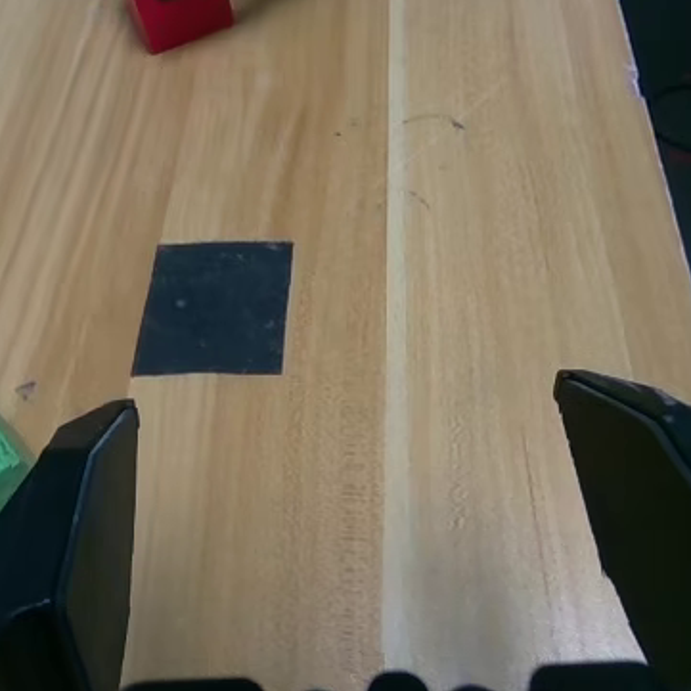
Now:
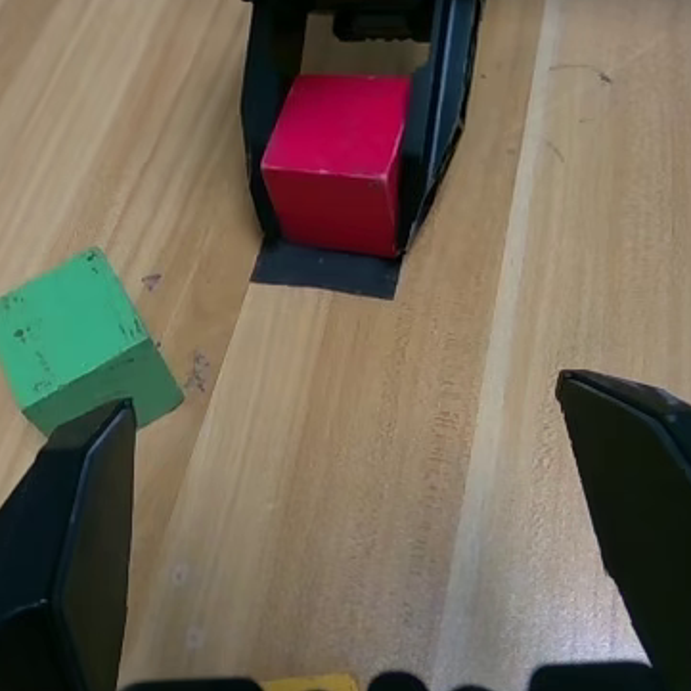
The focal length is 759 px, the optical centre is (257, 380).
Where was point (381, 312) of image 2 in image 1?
[271, 389]
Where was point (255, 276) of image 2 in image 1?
[136, 369]
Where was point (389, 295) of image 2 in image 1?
[277, 369]
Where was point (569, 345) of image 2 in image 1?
[466, 395]
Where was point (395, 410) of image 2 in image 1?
[299, 492]
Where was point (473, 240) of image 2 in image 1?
[354, 301]
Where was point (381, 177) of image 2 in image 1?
moved
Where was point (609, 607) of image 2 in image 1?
hidden
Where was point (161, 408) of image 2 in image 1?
hidden
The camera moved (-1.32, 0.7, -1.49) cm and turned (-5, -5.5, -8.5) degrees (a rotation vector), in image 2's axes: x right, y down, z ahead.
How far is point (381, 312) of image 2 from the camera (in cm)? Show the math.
Match in image 1: (271, 389)
Lens distortion: small
Corrected for the turn = (271, 389) rotated by (5, 5.5, 8.5) degrees = (348, 330)
Disparity in x = 348 − 381 = -33 px
Pixels from centre = 348 − 257 = 91 px
Depth = (focal length × move right − pixels from centre × move ahead) / disparity = (759 × (-1.32) − 91 × (-1.49)) / (-33) = (-1001.88 − (-135.59)) / (-33) = -866.29 / (-33) = 26.3 cm
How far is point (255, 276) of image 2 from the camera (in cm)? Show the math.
Match in image 1: (136, 369)
Lens distortion: small
Corrected for the turn = (136, 369) rotated by (5, 5.5, 8.5) degrees = (217, 291)
Disparity in x = 217 − 255 = -38 px
Pixels from centre = 217 − 257 = -40 px
Depth = (focal length × move right − pixels from centre × move ahead) / disparity = (759 × (-1.32) − (-40) × (-1.49)) / (-38) = (-1001.88 − 59.6) / (-38) = -1061.48 / (-38) = 27.9 cm
